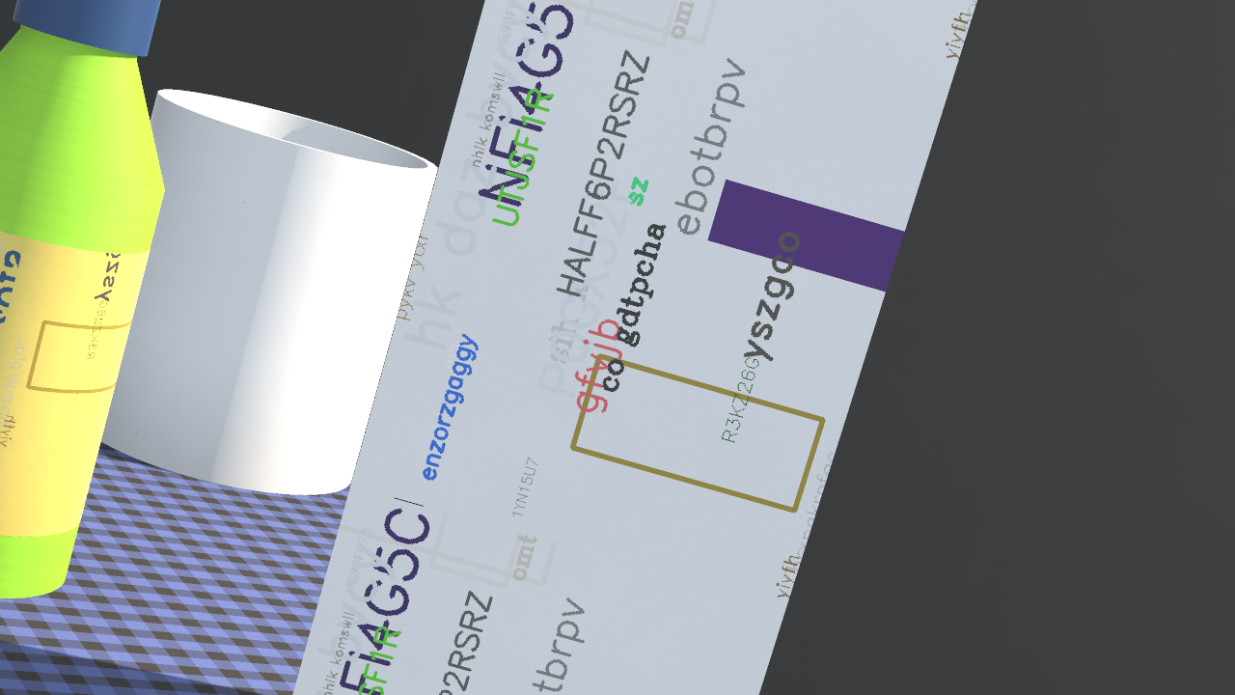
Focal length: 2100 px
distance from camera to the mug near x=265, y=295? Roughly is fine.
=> 0.60 metres
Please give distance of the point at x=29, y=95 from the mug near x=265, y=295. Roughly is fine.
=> 0.16 metres
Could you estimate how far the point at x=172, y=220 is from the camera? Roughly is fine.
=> 0.61 metres
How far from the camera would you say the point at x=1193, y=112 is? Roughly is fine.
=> 2.65 metres
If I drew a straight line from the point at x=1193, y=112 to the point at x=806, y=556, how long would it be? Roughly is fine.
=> 0.78 metres
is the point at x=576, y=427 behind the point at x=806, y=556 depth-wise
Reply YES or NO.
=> NO
